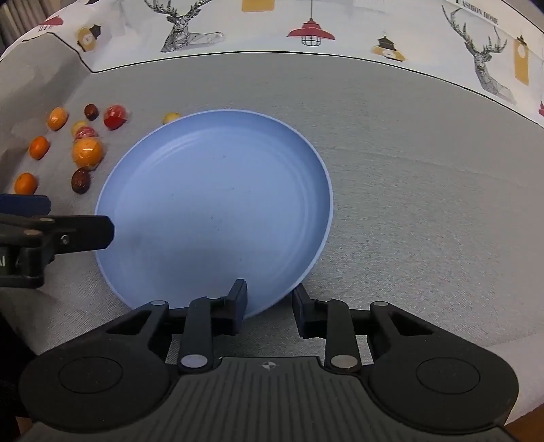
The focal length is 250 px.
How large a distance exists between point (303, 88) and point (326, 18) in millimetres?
215

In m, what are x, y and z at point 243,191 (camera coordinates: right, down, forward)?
(-0.022, -0.031, 0.213)

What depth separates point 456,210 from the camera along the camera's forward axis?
0.653 ft

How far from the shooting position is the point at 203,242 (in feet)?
0.640

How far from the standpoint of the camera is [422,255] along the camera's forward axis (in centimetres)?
18.3

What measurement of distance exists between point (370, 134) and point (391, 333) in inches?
9.07

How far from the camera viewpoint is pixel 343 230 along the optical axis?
19.7cm

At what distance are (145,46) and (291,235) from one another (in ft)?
1.595

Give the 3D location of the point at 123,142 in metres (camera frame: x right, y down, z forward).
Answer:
(-0.176, -0.103, 0.257)

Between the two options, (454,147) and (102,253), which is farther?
(454,147)

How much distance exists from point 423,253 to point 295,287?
0.125 meters

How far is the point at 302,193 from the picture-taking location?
0.204 m

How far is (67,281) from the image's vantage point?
0.599ft

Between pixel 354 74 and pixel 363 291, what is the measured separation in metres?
0.294

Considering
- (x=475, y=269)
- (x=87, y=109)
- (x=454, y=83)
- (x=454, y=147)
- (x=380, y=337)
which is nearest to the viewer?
(x=380, y=337)

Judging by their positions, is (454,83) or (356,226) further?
(454,83)

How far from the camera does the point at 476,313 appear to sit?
0.509 feet

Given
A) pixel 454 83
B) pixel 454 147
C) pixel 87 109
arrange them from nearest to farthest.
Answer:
pixel 454 147 < pixel 87 109 < pixel 454 83

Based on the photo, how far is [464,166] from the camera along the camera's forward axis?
0.730 ft

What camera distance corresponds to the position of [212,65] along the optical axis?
319 millimetres

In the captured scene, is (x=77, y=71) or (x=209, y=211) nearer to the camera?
(x=209, y=211)

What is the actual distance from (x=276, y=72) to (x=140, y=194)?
0.239m

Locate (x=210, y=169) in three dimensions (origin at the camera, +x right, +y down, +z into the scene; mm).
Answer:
(-54, -53, 225)
